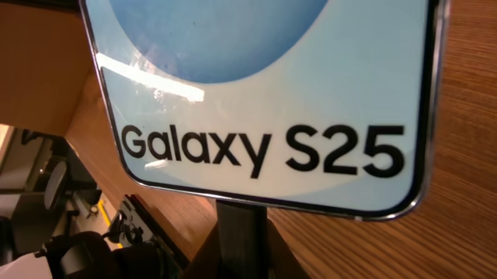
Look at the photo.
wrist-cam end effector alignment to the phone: right 5mm, up 58mm
